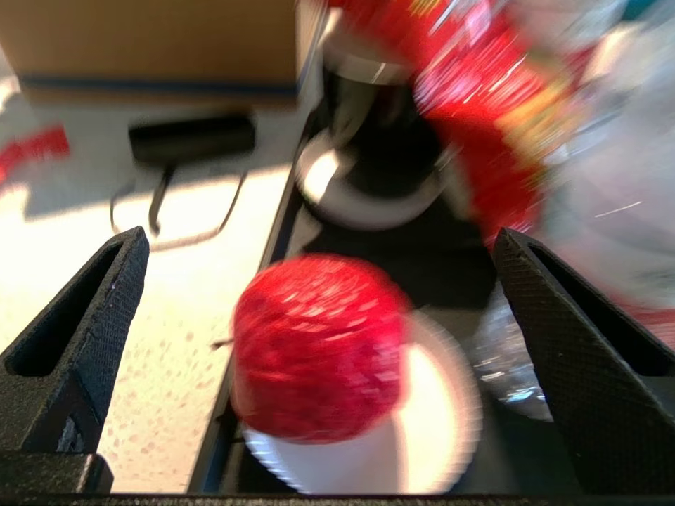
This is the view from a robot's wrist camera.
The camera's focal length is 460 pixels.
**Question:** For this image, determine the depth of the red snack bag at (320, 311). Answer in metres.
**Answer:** 0.180 meters

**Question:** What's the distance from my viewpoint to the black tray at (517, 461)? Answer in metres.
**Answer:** 0.215 meters

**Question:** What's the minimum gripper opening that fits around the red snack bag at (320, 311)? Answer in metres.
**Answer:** 0.068 meters

